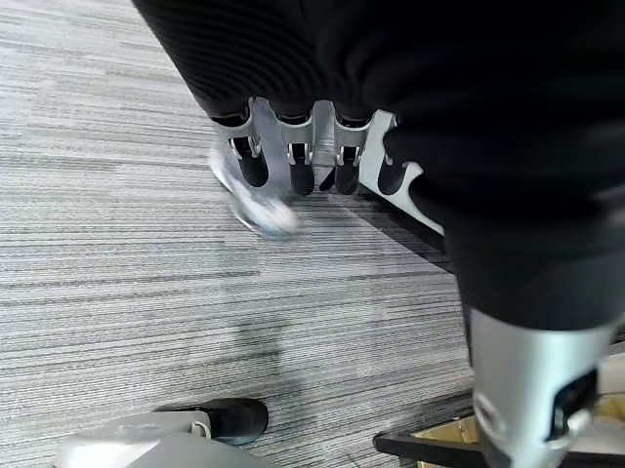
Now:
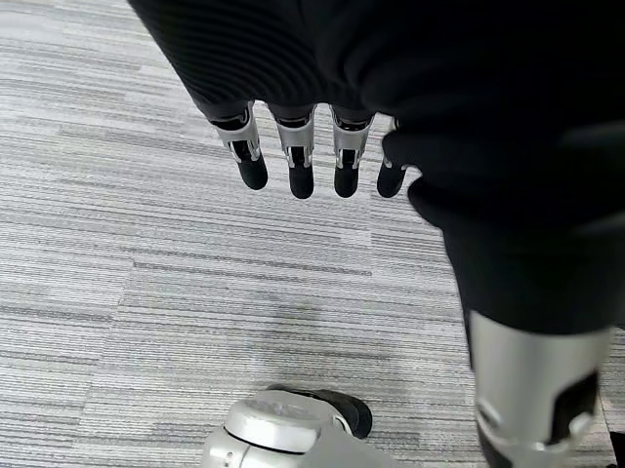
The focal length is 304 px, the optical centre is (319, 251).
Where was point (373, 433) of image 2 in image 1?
[271, 428]
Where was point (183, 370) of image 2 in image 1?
[43, 416]
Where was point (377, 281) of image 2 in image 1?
[266, 279]
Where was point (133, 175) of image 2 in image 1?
out of view
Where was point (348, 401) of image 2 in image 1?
[240, 404]
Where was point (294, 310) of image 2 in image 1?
[176, 325]
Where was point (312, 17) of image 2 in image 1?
on the gripper
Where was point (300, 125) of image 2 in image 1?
on the gripper
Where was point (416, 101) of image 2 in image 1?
on the gripper
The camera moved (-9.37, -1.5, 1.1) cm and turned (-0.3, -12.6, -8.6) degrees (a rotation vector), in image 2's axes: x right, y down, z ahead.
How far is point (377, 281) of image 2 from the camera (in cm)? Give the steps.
Match in image 1: (266, 279)
Lens distortion: small
Corrected for the turn = (266, 279) rotated by (0.3, 12.6, 8.6) degrees = (330, 274)
Shift in x = 330 - 377 = -47 px
Pixels from centre = 330 - 319 = 11 px
Depth = (focal length × move right - pixels from centre × move ahead) / shift = (304 × (-9.37) - 11 × 1.1) / (-47) = (-2848.48 - 12.1) / (-47) = -2860.58 / (-47) = 60.9 cm
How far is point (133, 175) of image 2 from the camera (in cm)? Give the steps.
Match in image 1: out of view, so can't triangulate
Depth by eye ≈ 61.6 cm
